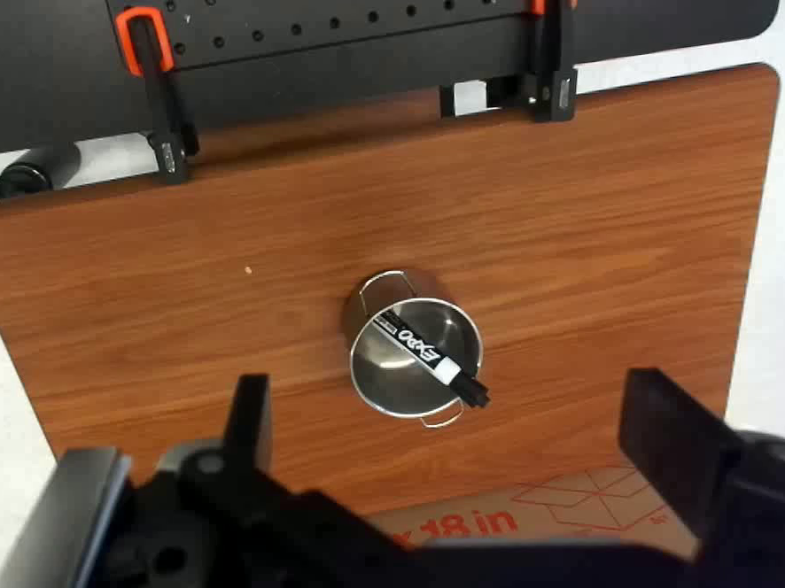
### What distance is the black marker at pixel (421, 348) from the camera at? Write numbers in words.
forty-seven centimetres

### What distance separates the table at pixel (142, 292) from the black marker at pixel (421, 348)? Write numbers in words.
twenty-one centimetres

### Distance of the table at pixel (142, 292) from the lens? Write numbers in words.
forty-nine centimetres

